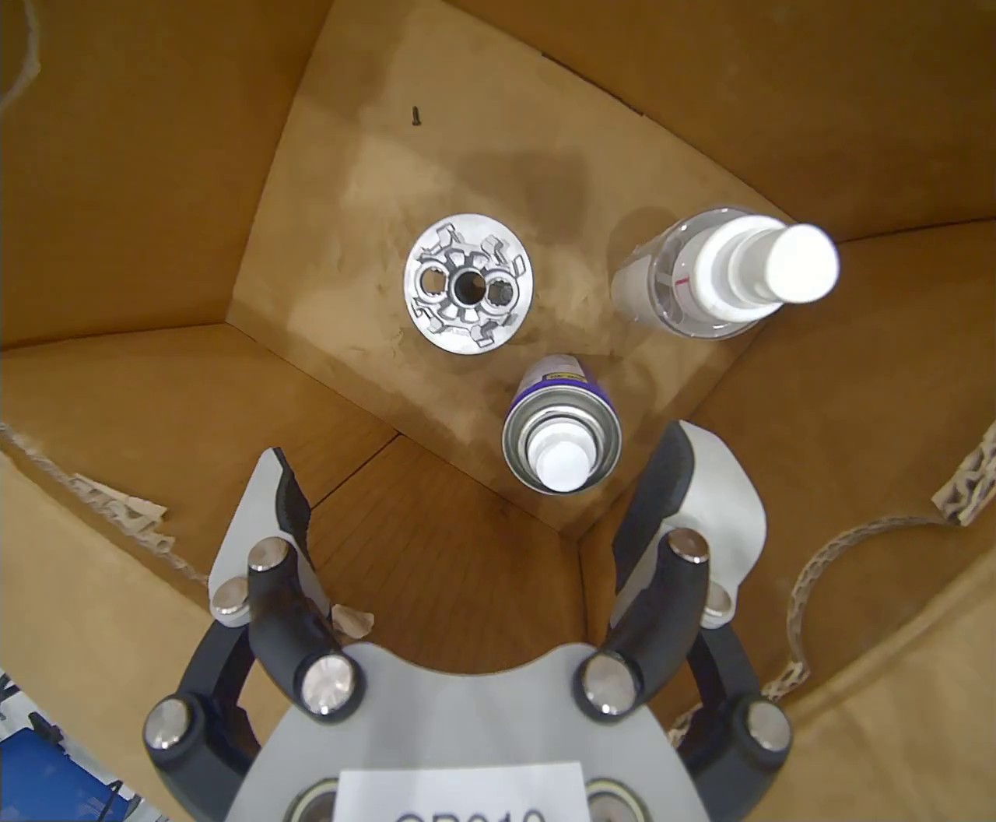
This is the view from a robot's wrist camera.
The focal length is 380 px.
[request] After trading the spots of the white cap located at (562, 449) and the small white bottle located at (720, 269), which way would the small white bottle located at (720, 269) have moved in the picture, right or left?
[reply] Left.
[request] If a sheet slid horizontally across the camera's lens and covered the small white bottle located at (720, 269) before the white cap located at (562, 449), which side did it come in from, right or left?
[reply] Right.
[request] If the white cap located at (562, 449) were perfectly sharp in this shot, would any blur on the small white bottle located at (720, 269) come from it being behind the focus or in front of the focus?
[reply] In front of the focus.
